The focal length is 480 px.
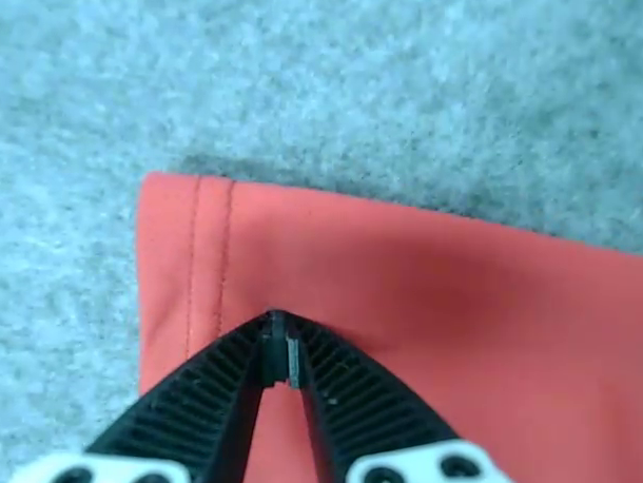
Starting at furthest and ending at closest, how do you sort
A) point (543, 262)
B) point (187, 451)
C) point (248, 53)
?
point (543, 262), point (248, 53), point (187, 451)

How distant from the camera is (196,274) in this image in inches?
4.71

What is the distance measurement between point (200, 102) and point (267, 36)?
0.067ft

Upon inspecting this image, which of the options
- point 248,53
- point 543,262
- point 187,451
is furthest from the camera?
point 543,262

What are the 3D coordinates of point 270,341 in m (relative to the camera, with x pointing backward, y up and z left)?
(-0.115, -0.024, 0.012)

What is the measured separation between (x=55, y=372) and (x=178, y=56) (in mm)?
96

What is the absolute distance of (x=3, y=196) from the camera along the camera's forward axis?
11.3cm

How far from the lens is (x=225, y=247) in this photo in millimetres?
118

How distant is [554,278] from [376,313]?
1.79 inches

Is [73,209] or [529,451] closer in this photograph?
[73,209]

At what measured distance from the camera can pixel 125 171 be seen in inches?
4.41

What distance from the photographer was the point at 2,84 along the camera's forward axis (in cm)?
10.2

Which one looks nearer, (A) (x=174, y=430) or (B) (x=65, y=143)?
(A) (x=174, y=430)

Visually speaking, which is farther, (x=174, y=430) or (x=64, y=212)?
(x=64, y=212)

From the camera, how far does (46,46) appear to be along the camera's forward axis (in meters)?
0.099

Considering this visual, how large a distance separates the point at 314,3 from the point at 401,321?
80 millimetres

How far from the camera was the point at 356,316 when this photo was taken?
128 mm

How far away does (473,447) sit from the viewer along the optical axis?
79mm

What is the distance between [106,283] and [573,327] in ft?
0.402

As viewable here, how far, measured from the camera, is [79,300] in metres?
0.126

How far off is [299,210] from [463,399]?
0.229 feet

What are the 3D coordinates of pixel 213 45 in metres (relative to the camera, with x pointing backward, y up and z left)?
(-0.101, 0.042, 0.023)

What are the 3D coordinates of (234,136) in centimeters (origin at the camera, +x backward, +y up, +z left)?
(-11.1, 2.4, 2.0)
